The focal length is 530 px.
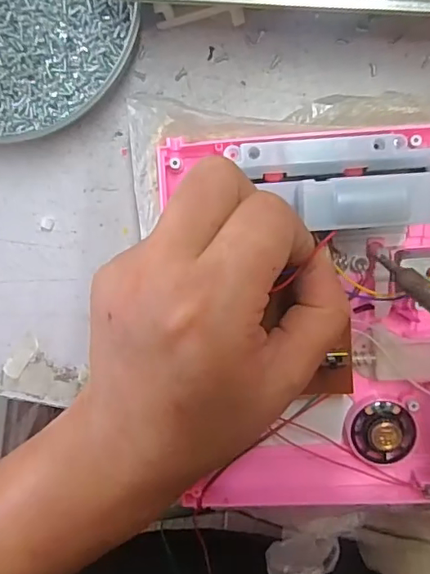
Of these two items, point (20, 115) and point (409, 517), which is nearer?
point (20, 115)

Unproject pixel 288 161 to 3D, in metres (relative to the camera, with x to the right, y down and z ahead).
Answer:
(0.030, -0.051, 0.213)

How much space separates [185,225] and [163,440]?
74 mm

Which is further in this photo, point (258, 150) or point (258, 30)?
point (258, 30)

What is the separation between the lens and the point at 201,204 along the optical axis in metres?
0.172

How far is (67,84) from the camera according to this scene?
248 mm

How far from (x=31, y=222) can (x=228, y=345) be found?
0.516 feet

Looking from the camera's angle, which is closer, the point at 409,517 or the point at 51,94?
the point at 51,94

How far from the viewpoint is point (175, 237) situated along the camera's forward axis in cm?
16.8

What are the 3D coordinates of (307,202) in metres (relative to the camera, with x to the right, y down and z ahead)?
(0.034, -0.032, 0.196)

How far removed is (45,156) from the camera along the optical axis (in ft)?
0.869

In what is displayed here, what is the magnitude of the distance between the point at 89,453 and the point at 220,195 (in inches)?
4.21

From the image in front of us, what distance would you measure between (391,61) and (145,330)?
0.183 meters

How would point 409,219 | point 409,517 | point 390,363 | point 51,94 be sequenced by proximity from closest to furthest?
point 409,219
point 390,363
point 51,94
point 409,517

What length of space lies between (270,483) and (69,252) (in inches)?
5.95

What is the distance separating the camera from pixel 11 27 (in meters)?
0.245

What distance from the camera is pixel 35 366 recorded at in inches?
11.21

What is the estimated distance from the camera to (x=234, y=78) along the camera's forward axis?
256 millimetres

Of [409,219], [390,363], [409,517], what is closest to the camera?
[409,219]

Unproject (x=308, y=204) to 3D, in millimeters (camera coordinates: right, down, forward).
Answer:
(35, -31, 196)

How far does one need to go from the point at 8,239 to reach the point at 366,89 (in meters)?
0.196

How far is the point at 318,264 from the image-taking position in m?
0.198

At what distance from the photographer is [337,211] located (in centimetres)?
19.5
